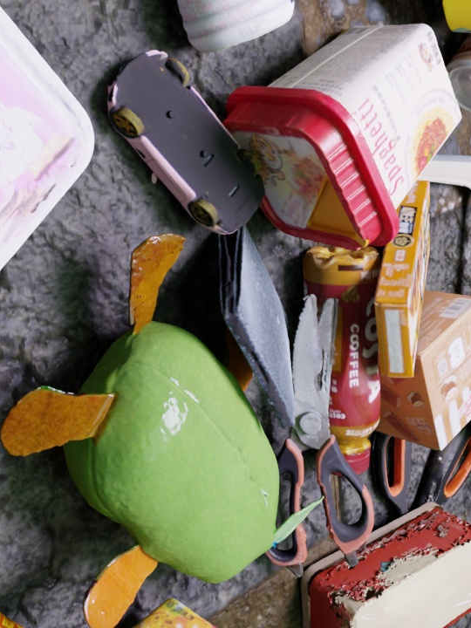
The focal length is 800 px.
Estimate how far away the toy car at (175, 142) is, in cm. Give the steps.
Endpoints: (126, 63), (241, 228)
Actual size ~ 12.4 cm
Size in the image = sqrt((241 - 126)**2 + (228 - 63)**2) = 201 px
Depth = focal length * actual size / size in the image = 800 * 12.4 / 201 = 49.4 cm
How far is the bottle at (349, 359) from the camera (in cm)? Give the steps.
Endpoints: (360, 249), (359, 473)
Actual size ~ 17.2 cm
Size in the image = sqrt((360 - 359)**2 + (473 - 249)**2) = 224 px
Depth = focal length * actual size / size in the image = 800 * 17.2 / 224 = 61.4 cm
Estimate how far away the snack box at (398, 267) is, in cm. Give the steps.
Endpoints: (413, 186), (389, 377)
Actual size ~ 14.7 cm
Size in the image = sqrt((413 - 389)**2 + (377 - 186)**2) = 193 px
Depth = focal length * actual size / size in the image = 800 * 14.7 / 193 = 60.9 cm
